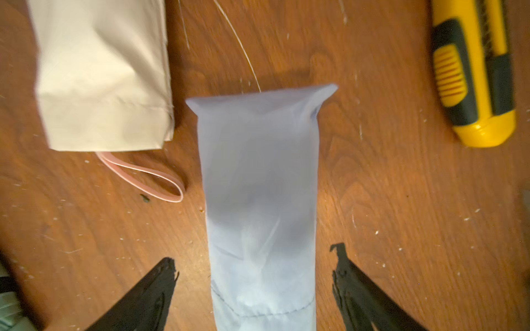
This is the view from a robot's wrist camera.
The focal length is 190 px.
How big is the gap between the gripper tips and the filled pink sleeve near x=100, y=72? Right now, the filled pink sleeve near x=100, y=72 is 13.0 centimeters from the gripper tips.
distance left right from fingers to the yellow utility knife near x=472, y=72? The TCP must translate sideways to align with the yellow utility knife near x=472, y=72, by 12.6 centimeters right.
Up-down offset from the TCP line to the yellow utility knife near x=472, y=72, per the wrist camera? Looking through the wrist camera, the vertical separation between the gripper's forward line and the yellow utility knife near x=472, y=72 is 8.4 centimeters up.
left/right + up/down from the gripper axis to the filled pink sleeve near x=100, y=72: The sideways and vertical offset from the gripper's axis to the filled pink sleeve near x=100, y=72 is 8.6 centimeters left and 8.4 centimeters up.
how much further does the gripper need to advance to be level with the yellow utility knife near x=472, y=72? The forward offset of the yellow utility knife near x=472, y=72 from the gripper's fingertips along the gripper's axis is 5.9 centimeters.
